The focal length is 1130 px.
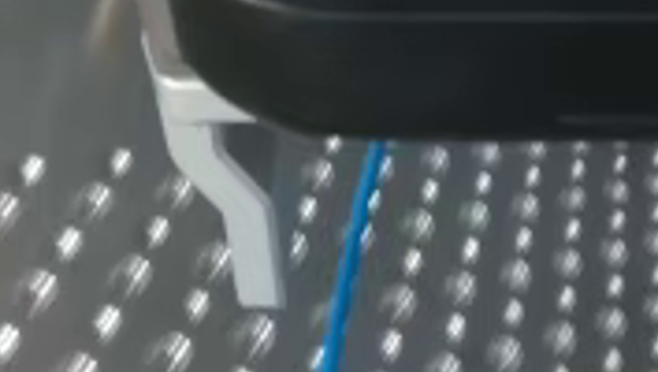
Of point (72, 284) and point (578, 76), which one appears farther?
point (72, 284)

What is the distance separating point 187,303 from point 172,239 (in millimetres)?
17

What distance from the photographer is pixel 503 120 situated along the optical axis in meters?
0.091

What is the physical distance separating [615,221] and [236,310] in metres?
0.131

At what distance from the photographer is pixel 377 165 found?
284 mm

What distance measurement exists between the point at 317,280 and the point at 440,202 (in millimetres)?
52

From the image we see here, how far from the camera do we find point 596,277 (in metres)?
0.295

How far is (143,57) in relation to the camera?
0.280 metres

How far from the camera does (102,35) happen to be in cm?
28.0

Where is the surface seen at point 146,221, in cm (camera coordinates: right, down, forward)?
(-3.9, 0.8, 24.4)

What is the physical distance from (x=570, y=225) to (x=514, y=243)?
0.95 inches

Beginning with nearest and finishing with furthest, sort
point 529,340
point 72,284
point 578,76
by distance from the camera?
point 578,76, point 72,284, point 529,340

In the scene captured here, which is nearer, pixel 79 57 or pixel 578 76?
pixel 578 76

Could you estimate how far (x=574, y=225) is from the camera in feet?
1.010

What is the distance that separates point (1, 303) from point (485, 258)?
0.394 ft

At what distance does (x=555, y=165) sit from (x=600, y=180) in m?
0.016

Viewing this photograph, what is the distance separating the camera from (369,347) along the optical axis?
0.801 ft

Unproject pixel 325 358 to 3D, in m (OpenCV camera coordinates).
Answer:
(-0.001, 0.036, 0.236)

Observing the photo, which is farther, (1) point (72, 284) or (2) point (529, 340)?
(2) point (529, 340)

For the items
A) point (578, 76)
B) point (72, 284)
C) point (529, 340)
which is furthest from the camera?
point (529, 340)

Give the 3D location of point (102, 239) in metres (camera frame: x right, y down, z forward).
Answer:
(-0.046, 0.011, 0.235)

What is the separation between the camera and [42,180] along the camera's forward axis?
23.9 cm

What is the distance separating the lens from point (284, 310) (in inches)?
9.51
